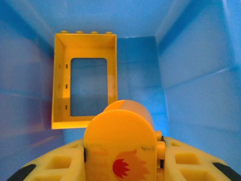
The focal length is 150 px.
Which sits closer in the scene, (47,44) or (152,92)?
(47,44)

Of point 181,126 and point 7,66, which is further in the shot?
point 181,126

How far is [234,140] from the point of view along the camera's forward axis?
0.088 meters

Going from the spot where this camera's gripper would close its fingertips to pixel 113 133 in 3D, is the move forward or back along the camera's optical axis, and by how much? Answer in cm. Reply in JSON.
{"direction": "back", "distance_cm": 2.8}

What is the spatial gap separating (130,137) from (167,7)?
130 mm

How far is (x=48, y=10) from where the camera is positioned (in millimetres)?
126

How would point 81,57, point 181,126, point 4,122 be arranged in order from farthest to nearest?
point 81,57, point 181,126, point 4,122

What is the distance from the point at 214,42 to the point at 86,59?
0.445 feet

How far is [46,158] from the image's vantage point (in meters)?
0.064

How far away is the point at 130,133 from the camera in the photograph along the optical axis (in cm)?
6.4

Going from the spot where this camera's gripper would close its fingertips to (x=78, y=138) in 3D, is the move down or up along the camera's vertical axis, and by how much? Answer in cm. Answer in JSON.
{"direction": "down", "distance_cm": 2.0}

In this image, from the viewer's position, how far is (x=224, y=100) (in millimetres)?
93

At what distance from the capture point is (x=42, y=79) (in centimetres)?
13.5

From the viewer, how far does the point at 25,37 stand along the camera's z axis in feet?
0.380

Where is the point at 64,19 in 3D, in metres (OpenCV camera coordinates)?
(-0.055, -0.068, 0.141)

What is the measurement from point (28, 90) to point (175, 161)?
0.362 ft

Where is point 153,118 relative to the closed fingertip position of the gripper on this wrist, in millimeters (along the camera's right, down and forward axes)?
(37, -2, 85)

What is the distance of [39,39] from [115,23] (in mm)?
77

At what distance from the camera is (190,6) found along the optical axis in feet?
0.381

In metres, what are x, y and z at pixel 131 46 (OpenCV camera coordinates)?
(0.012, -0.057, 0.188)

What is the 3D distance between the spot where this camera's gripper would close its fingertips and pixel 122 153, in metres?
0.030

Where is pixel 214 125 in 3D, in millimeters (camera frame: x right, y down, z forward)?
(66, 25, 103)

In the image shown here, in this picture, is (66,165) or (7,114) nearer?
(66,165)

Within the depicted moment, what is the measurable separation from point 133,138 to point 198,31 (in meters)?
0.096

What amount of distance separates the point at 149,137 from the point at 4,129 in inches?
3.23

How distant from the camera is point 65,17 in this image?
139mm

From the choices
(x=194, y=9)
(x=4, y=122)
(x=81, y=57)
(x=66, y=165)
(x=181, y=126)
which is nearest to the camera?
(x=66, y=165)
